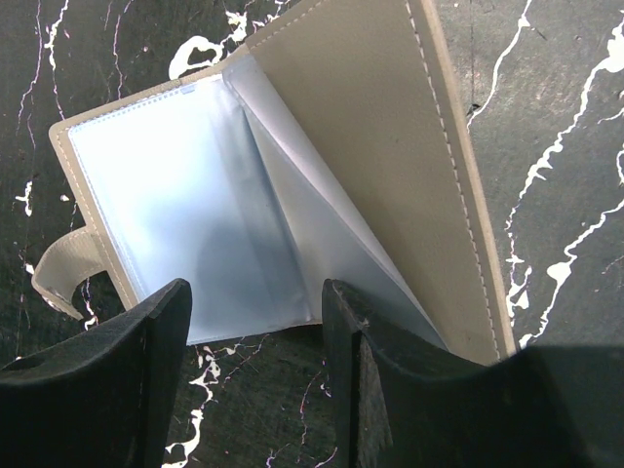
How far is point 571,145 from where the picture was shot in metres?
0.14

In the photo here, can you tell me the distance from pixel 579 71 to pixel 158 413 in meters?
0.16

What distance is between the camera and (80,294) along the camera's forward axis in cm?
18.6

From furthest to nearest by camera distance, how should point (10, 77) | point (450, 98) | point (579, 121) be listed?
point (10, 77), point (579, 121), point (450, 98)

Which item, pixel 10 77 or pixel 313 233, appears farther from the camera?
pixel 10 77

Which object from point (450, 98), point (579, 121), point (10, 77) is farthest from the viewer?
point (10, 77)

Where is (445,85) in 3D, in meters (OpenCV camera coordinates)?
(0.028, -0.032, 0.093)

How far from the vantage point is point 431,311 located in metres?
0.12

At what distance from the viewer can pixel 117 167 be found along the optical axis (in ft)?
0.53

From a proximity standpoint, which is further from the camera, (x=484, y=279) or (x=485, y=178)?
(x=485, y=178)

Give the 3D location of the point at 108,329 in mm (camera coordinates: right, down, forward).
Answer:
(-47, 22, 94)

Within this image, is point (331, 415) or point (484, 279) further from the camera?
point (331, 415)

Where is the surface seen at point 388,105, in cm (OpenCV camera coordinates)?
(1.8, -3.0, 10.2)

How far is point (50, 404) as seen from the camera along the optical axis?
2.03 inches

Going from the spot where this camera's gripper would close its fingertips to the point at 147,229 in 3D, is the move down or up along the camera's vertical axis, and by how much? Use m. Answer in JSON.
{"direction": "up", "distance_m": 0.021}

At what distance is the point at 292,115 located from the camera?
0.12m

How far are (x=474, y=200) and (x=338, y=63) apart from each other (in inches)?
1.81

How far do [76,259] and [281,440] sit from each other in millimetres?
121

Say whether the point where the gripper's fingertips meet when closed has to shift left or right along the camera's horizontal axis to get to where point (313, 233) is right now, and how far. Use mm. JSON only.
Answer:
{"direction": "right", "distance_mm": 21}

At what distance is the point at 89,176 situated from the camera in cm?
16.4

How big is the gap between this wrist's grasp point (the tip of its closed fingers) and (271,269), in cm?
1.8

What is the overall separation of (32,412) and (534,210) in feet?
0.49

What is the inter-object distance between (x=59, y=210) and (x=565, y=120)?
19.4 centimetres

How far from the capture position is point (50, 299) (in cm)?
18.3

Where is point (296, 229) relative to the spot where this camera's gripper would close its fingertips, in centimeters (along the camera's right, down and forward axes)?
(1.5, -2.1, 0.2)

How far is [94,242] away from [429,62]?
0.14m

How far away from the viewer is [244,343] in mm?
180
